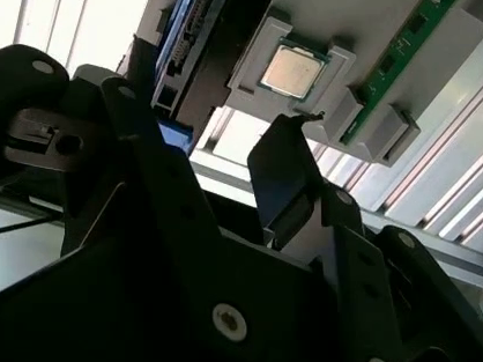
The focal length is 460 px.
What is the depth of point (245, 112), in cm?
33.2
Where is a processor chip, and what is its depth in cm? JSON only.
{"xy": [291, 73], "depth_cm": 29.9}
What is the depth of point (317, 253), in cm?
10.0
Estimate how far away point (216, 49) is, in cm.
15.2
